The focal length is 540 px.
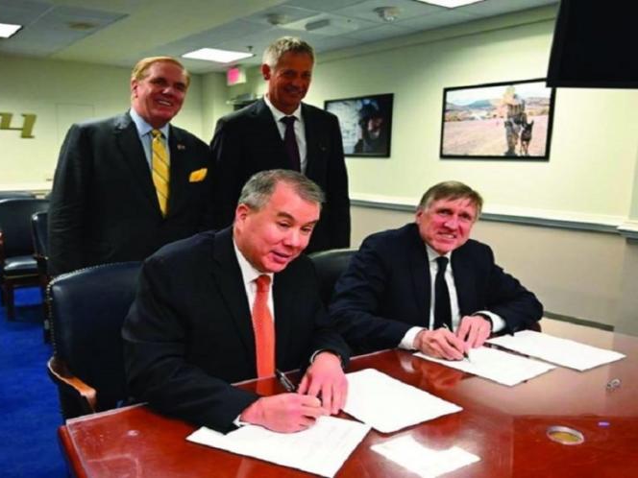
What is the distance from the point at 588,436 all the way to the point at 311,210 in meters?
0.79

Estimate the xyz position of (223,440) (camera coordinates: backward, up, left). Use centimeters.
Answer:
(-107, -40, 19)

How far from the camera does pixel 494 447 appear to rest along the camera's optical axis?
3.66ft

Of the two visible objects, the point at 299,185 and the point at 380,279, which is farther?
the point at 380,279

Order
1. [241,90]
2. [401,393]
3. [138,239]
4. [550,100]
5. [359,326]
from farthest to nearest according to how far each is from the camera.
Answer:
[241,90] > [550,100] > [138,239] > [359,326] > [401,393]

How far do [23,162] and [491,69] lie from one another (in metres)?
6.12

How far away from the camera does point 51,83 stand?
735cm

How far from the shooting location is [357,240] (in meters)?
6.44

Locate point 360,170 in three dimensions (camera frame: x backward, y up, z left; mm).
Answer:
(-6362, 799, -480)

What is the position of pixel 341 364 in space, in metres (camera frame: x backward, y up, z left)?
(-1.46, -0.34, -0.06)

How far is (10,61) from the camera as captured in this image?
6.99 meters

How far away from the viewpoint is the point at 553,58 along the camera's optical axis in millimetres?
2415

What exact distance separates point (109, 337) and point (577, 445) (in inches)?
50.7

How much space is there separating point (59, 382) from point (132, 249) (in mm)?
730

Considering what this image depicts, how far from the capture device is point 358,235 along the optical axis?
21.1 ft

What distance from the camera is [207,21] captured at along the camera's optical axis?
5176mm

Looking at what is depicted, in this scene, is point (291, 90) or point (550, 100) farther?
point (550, 100)

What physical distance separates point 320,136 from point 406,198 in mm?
3478

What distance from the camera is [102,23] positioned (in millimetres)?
5242

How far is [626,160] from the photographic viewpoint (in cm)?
430

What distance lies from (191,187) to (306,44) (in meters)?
0.78

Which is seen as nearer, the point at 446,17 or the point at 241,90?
the point at 446,17

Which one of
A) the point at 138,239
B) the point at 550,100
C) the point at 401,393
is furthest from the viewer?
the point at 550,100
